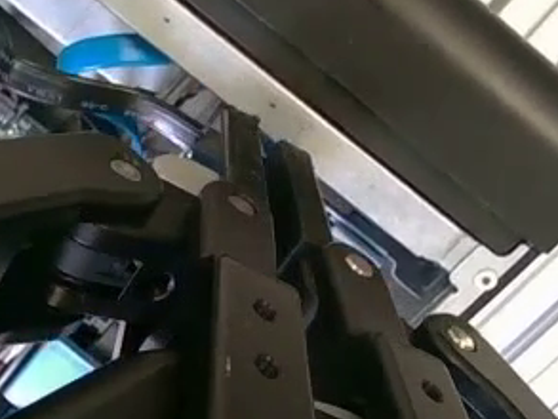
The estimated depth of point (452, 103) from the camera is 15.8 cm.
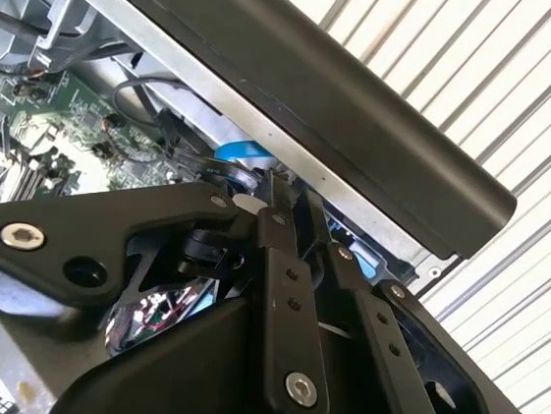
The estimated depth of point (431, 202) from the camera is 15.3 cm.
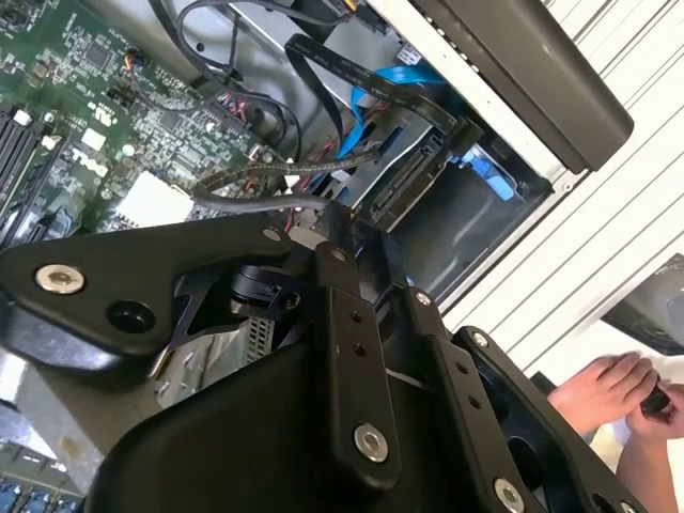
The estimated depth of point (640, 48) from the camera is 33.7 cm.
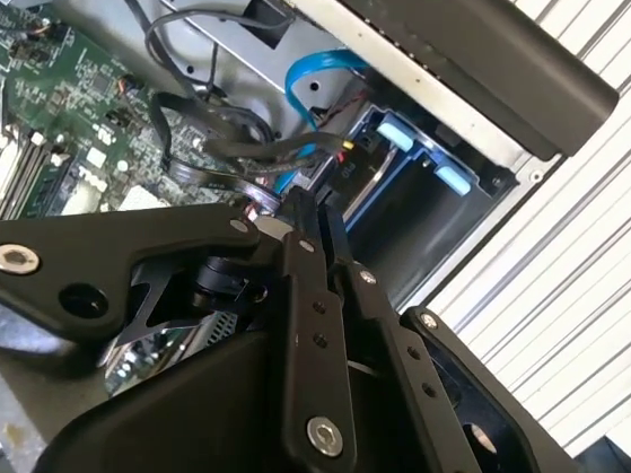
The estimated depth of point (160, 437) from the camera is 6.1 cm.
